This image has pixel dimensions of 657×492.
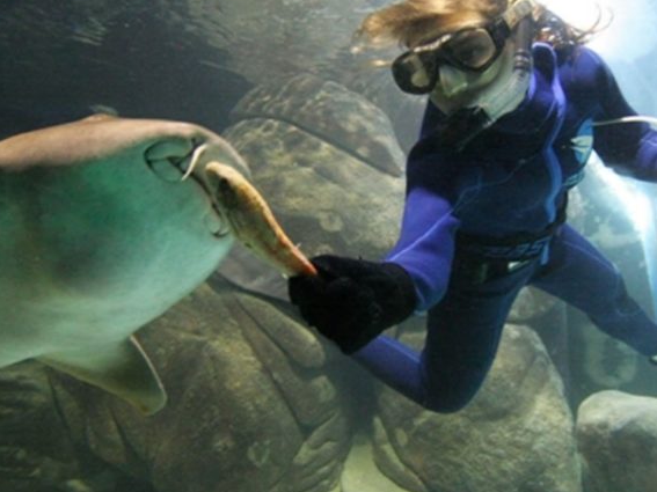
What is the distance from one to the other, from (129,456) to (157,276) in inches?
221

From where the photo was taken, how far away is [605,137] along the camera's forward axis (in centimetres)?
413

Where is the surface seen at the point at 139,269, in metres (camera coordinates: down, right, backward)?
(0.08, -0.67, -1.80)

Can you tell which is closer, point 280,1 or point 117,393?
point 117,393

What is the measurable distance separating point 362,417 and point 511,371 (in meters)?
2.37

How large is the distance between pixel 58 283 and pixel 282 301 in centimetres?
151

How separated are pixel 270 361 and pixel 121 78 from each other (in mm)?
9633

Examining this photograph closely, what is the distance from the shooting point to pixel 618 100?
399 cm

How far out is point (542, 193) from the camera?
3.48 meters

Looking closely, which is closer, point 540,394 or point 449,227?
point 449,227

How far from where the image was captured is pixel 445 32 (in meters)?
2.79

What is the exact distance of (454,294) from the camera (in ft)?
12.9

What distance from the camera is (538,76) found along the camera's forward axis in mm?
3242

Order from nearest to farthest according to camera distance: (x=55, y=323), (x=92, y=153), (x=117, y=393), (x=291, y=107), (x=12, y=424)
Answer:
(x=92, y=153)
(x=55, y=323)
(x=117, y=393)
(x=12, y=424)
(x=291, y=107)

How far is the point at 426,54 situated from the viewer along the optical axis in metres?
2.82

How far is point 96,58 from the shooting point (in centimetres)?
1209

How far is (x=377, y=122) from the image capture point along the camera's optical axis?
33.3ft

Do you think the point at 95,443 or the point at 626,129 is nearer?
the point at 626,129

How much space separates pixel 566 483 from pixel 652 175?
4.50m

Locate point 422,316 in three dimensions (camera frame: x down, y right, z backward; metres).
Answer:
(1.00, 1.34, -7.79)

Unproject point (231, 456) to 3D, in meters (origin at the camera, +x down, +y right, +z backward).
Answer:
(2.49, -1.18, -6.37)

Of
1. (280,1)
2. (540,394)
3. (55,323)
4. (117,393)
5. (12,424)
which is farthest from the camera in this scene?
(280,1)

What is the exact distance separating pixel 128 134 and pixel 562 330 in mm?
9115
